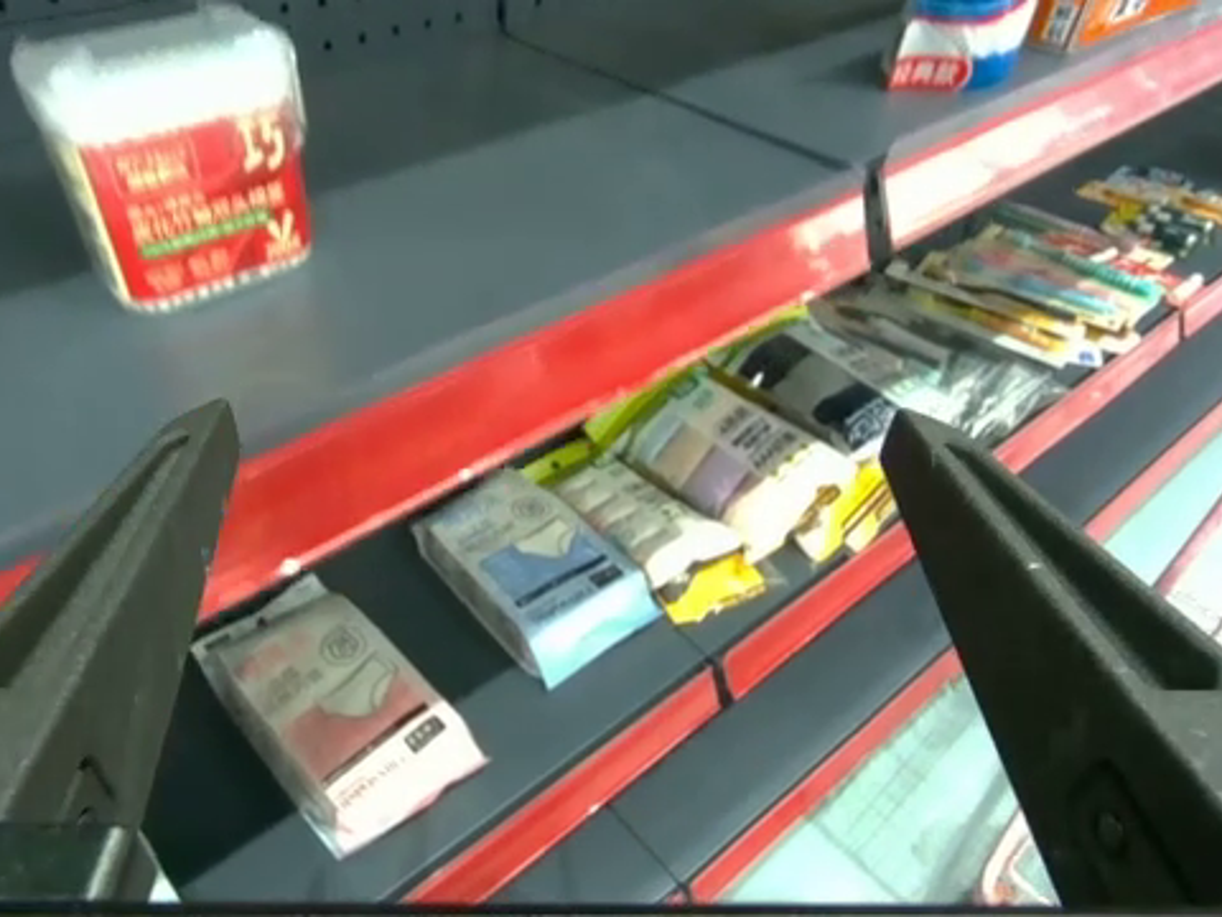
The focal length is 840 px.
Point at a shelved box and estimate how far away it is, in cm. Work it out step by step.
Position in the image: (174, 149)
Endpoints: (62, 182), (304, 134)
Span in pixels = √((304 − 62)² + (182 − 134)²) = 247 px
Real span ≈ 8.9 cm
Depth = focal length × real span ÷ span in pixels = 840 × 8.9 ÷ 247 = 30.3 cm
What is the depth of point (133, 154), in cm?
29.4
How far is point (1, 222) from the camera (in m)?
0.398
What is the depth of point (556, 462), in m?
0.887
